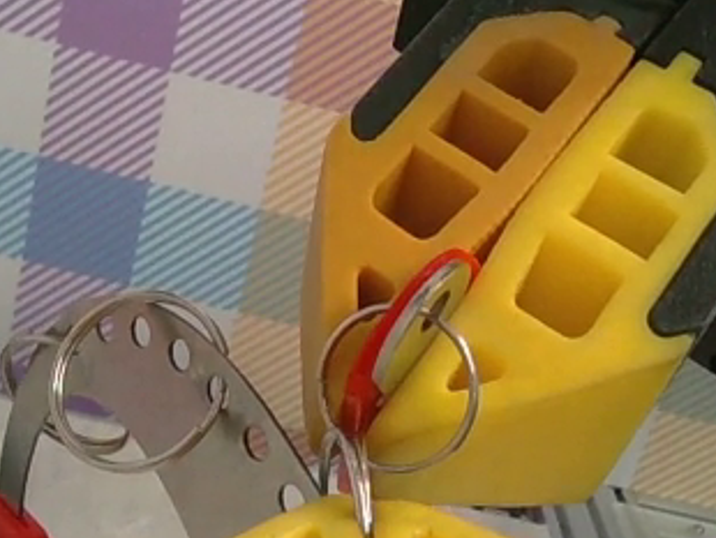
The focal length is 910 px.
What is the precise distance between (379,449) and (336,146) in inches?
1.52

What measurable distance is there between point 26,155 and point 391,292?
65.3cm

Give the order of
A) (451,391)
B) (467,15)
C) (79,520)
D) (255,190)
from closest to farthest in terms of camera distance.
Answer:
(451,391) → (467,15) → (79,520) → (255,190)

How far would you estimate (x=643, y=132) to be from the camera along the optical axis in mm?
118

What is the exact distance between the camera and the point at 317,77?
2.208ft

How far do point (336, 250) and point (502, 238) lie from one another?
0.79 inches

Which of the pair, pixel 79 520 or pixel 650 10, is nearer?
pixel 650 10

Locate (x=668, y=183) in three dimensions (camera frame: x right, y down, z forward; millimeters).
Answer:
(41, -11, 120)

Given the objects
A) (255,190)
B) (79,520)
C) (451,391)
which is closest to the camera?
(451,391)

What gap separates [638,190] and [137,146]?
623 millimetres

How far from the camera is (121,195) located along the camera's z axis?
27.82 inches

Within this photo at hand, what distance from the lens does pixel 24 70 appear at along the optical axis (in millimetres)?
678

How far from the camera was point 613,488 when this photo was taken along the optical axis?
76.7 cm

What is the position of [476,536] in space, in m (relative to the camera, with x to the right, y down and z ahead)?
(0.011, 0.024, 0.083)

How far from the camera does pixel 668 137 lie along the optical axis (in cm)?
11.8

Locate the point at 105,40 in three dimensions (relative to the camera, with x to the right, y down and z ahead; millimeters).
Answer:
(-189, -171, 669)

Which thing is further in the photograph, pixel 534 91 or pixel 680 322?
pixel 534 91

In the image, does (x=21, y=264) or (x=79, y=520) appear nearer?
(x=79, y=520)

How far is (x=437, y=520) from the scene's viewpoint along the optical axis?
86 mm

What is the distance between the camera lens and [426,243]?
0.355ft

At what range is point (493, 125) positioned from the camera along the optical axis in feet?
0.386

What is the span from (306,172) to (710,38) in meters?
0.584

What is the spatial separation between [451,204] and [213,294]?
62.8 centimetres
